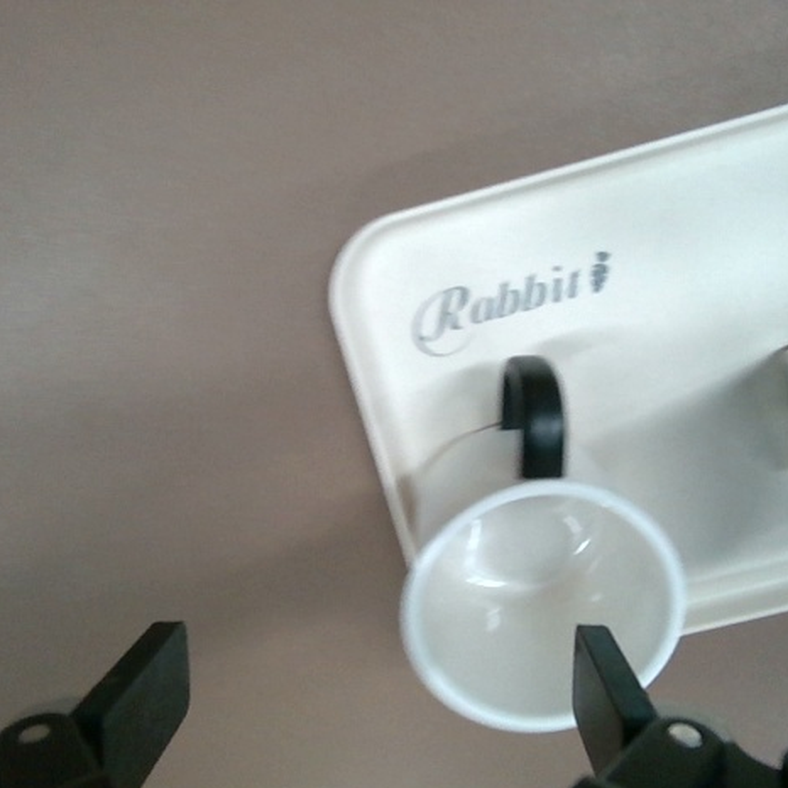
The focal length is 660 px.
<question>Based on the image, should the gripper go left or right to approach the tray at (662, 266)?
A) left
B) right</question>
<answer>B</answer>
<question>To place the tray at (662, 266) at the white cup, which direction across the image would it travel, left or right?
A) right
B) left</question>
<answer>B</answer>
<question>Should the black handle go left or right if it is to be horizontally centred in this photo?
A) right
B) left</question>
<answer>B</answer>
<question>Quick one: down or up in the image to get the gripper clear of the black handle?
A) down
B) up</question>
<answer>A</answer>
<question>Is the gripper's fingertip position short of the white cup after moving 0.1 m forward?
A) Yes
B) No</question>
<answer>A</answer>
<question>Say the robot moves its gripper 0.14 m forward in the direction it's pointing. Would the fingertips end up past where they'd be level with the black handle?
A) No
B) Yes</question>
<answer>B</answer>
